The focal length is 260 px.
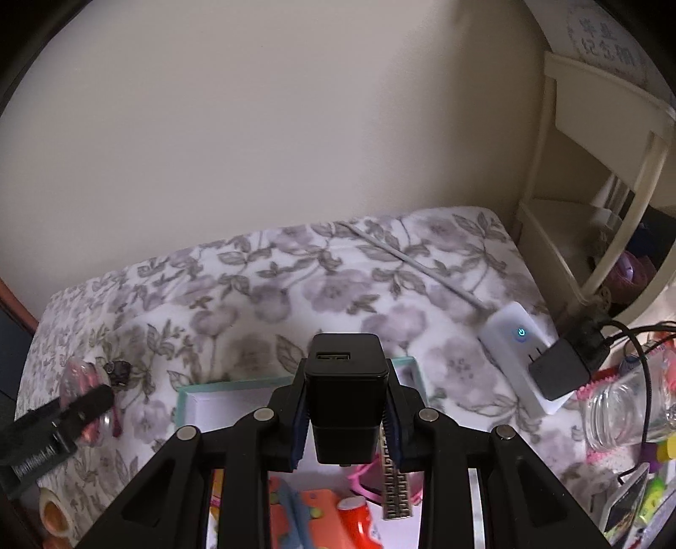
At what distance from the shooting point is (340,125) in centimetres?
28.6

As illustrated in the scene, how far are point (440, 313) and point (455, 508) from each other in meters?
0.24

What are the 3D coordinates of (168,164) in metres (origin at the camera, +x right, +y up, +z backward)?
(-0.265, 0.203, -0.293)

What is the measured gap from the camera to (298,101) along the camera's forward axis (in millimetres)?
257

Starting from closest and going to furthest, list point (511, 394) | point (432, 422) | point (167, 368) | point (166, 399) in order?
point (432, 422), point (511, 394), point (166, 399), point (167, 368)

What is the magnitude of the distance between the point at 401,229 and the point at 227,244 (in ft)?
0.87

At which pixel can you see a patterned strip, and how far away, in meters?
(395, 494), 0.140 meters

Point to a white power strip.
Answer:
(513, 351)

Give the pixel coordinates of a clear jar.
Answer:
(621, 414)

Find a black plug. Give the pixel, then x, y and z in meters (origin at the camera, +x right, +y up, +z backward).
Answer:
(558,371), at (0.163, -0.056, -0.140)

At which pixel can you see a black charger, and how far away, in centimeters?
[345,397], 8.8 centimeters

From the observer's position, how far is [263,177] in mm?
335

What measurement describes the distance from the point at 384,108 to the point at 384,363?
323 millimetres

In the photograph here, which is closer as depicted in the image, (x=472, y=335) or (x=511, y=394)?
(x=511, y=394)

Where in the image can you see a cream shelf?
(591,147)

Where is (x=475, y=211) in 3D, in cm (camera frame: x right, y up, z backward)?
(20.4, 13.2, -34.6)

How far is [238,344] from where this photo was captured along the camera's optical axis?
27.2 cm

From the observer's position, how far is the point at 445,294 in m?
0.27

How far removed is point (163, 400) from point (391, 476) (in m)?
0.26

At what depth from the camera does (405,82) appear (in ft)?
0.78

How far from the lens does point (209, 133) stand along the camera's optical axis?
0.27 metres

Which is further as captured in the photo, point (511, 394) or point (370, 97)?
point (370, 97)

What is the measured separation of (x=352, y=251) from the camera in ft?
1.08
